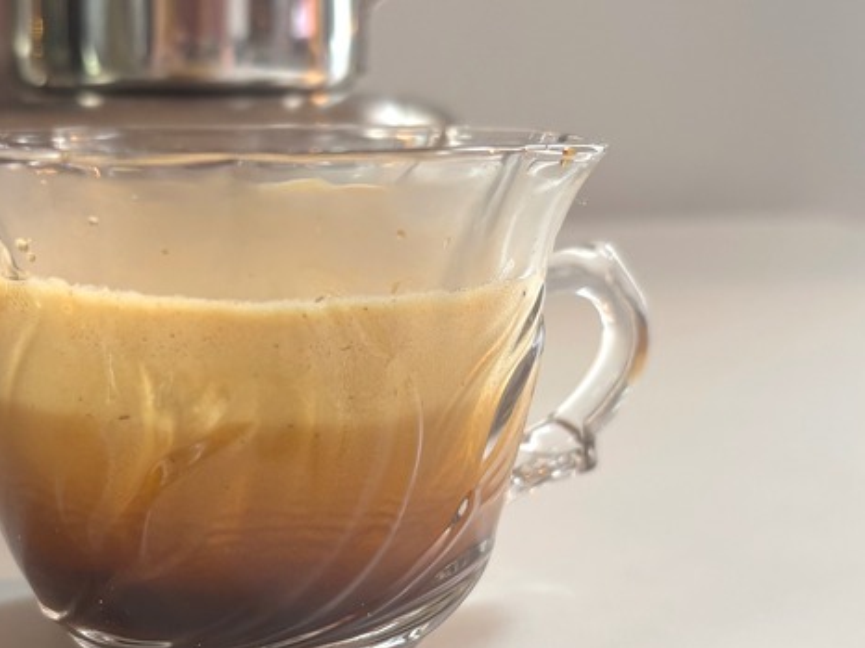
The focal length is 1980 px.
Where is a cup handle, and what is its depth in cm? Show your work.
Location: (604, 374)
Endpoints: (555, 479), (615, 249)
Size in the image = √((615 - 555)² + (479 - 249)²) = 238 px
Real size ≈ 2.7 cm
Depth = focal length × real size / size in the image = 1980 × 2.7 / 238 = 22.5 cm
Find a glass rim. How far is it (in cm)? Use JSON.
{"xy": [245, 142], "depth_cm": 25.1}
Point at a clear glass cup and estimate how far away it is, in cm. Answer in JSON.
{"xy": [264, 377], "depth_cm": 18.5}
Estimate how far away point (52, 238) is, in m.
0.191
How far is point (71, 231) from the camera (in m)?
0.191
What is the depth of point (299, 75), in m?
0.308
